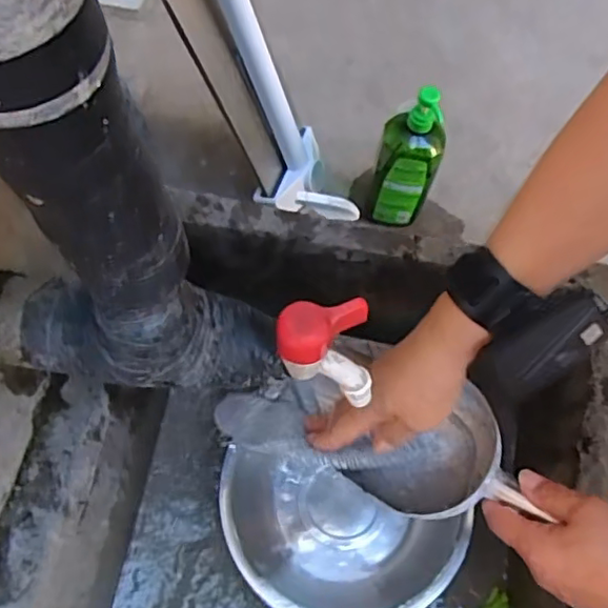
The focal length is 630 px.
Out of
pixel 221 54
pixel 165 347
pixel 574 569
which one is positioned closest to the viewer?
pixel 165 347

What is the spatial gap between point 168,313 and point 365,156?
879 millimetres

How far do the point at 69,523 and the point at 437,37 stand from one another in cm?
119.6

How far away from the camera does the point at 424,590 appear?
571 mm

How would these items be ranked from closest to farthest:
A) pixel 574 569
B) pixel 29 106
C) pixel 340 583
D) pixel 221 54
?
pixel 29 106
pixel 574 569
pixel 340 583
pixel 221 54

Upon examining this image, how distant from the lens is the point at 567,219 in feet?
1.14

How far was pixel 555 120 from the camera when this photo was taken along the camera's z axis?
4.392 ft

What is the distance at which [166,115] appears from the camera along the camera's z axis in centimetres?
112.9

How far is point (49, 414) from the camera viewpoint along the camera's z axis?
0.49 meters

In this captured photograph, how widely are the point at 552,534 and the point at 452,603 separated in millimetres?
302

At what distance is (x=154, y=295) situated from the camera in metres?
0.30

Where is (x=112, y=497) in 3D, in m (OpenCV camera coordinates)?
(-0.175, 0.176, 0.575)

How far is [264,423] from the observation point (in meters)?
0.51

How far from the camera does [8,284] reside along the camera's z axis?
0.39m

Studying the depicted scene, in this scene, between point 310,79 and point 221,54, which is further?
point 310,79

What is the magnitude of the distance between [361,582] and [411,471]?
21.8 centimetres

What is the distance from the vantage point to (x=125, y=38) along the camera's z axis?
46.17 inches

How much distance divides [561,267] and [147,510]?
49.8cm

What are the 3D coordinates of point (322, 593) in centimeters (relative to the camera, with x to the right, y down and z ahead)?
(1.9, 29.6, 64.4)

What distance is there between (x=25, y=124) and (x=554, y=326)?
11.46 inches

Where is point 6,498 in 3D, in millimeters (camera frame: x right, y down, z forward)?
(-219, 143, 464)

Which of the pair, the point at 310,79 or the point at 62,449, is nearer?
the point at 62,449
